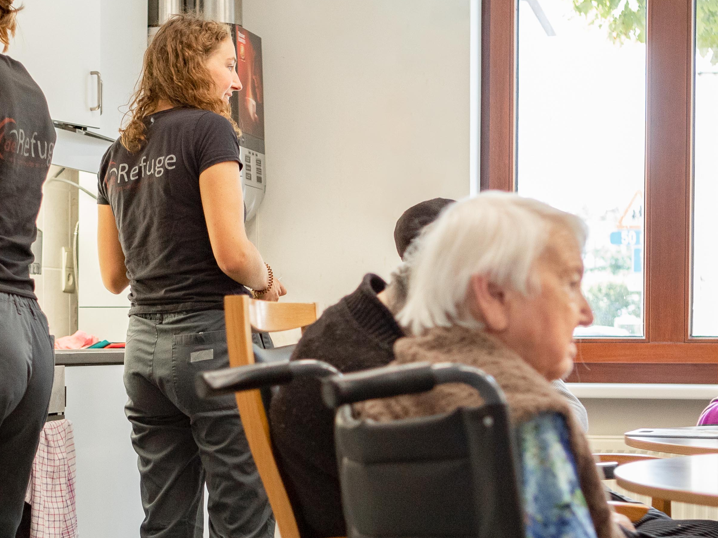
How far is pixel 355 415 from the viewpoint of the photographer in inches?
51.4

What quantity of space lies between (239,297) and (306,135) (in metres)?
2.62

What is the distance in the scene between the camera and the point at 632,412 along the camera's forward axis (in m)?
4.26

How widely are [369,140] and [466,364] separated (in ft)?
10.5

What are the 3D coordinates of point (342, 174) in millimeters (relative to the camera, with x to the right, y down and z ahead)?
(-54, -305, 4470)

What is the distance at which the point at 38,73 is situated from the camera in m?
3.44

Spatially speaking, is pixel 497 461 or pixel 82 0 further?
pixel 82 0

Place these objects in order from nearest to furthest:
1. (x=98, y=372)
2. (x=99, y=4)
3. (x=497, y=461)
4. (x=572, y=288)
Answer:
(x=497, y=461) → (x=572, y=288) → (x=98, y=372) → (x=99, y=4)

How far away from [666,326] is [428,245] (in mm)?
3085

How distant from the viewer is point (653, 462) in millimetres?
1958

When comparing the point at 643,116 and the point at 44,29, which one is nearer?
the point at 44,29

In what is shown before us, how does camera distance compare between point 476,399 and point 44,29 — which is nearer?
point 476,399

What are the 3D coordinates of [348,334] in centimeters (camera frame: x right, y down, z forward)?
(-1, 8, 169)

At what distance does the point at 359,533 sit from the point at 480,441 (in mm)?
184

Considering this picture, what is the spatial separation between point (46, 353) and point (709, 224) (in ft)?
8.61

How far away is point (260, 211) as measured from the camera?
453 centimetres

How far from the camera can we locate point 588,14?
4.48 m

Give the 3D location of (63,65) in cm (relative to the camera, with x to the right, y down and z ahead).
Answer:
(-77, -52, 355)

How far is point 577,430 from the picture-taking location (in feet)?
4.19

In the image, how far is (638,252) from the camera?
4.41 metres

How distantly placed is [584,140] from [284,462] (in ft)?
9.67

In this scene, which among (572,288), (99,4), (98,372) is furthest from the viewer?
(99,4)

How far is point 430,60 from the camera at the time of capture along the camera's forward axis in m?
4.41
